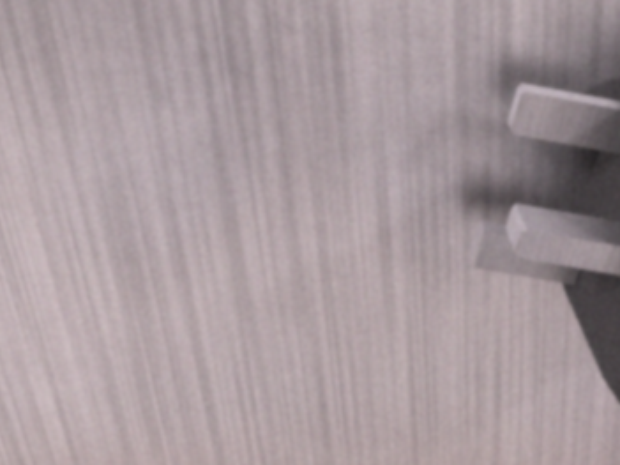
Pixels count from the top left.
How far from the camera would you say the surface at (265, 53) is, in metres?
The depth is 0.132 metres.
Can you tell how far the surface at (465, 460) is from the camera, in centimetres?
16.6 centimetres from the camera.
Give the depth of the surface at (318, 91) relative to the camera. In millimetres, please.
Roughly 134 millimetres.
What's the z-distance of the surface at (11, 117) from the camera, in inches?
Its depth is about 5.4 inches.
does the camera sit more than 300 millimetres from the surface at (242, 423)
no
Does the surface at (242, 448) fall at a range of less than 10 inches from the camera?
yes
